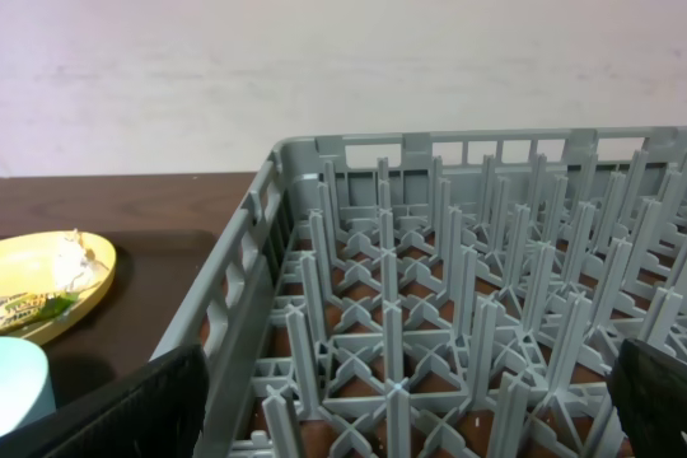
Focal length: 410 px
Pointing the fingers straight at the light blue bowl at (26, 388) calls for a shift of 8.6 in to the left and 4.4 in down.
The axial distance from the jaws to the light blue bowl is 4.1 in.
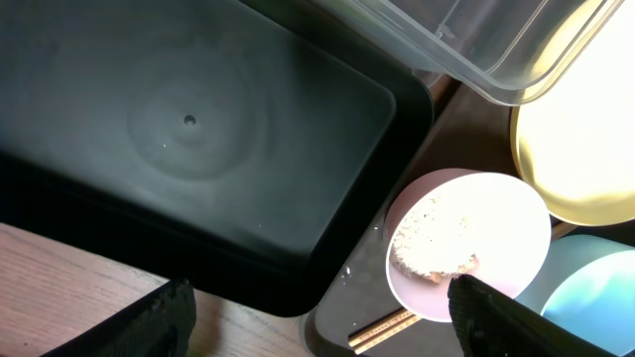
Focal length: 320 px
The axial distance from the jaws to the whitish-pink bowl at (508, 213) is 5.4 in.
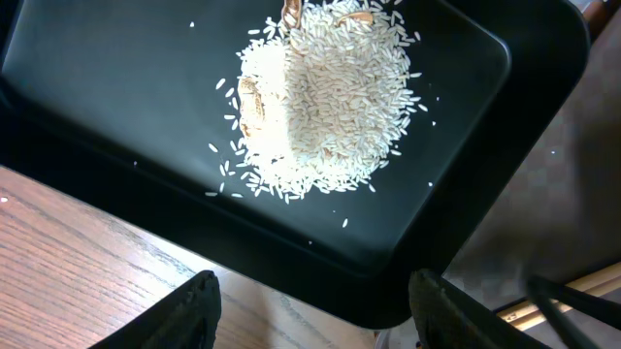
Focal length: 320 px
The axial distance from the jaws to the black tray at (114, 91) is 4.2 in.
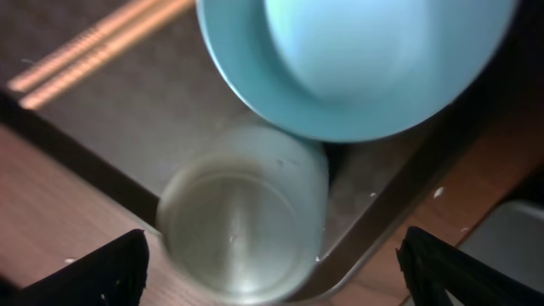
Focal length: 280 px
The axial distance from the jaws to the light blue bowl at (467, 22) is 2.3 in.
